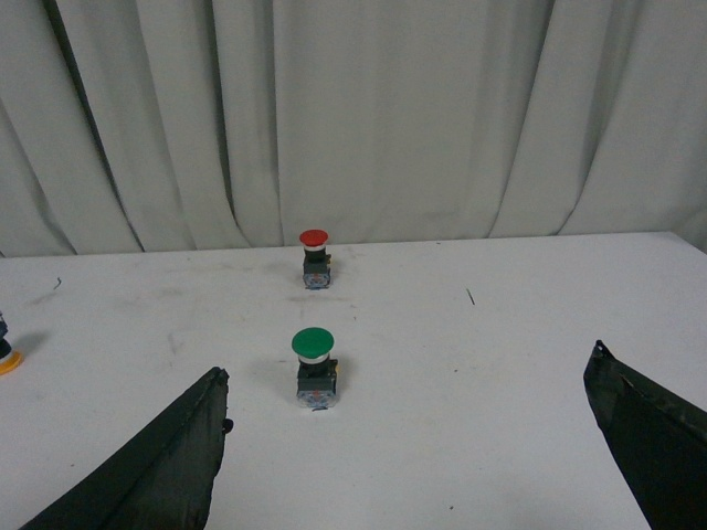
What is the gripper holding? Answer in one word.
Nothing
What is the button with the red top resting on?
On the white table
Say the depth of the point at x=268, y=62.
Looks like 555 mm.
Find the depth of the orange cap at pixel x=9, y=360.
That's 487 mm.
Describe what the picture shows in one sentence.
Push buttons with red, green and yellow-orange tops sit on a white table in front of a pale grey curtain, with two dark gripper fingers in the foreground.
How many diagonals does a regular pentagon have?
A regular pentagon has five diagonals.
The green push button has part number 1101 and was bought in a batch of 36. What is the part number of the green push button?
The green push button's part number is 1101.
